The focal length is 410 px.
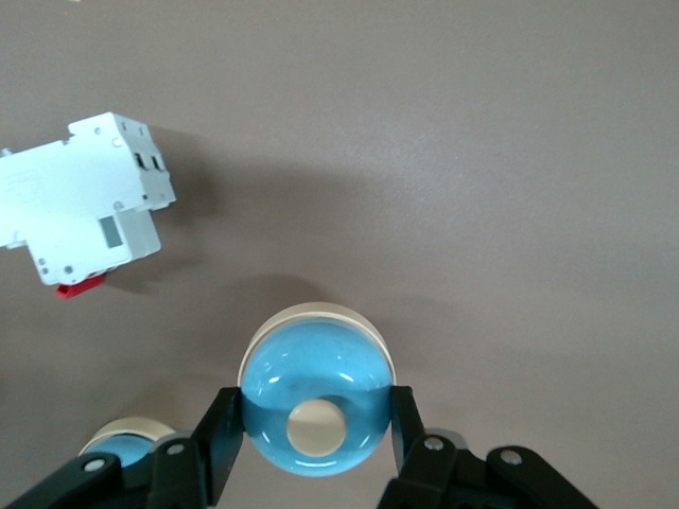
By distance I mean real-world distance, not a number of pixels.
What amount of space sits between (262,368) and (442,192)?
0.448 ft

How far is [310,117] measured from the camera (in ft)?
0.705

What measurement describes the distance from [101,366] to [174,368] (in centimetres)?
4.2

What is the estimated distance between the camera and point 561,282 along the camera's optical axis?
0.233 meters

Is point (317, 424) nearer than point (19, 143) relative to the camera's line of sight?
Yes

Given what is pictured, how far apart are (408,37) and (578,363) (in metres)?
0.207

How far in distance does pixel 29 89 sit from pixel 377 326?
0.221 meters

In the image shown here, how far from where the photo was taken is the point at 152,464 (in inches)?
4.24

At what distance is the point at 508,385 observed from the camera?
242 millimetres

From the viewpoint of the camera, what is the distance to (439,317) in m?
0.234

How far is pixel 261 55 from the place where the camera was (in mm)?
209

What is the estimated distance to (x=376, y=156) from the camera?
0.718 feet

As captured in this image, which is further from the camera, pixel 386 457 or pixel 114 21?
pixel 386 457

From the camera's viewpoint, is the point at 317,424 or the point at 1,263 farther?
the point at 1,263

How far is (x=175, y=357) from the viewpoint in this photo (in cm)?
23.5

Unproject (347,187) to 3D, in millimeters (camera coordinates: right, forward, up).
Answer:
(3, 221, 37)

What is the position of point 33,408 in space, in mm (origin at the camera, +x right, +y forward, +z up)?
(-180, 238, -89)
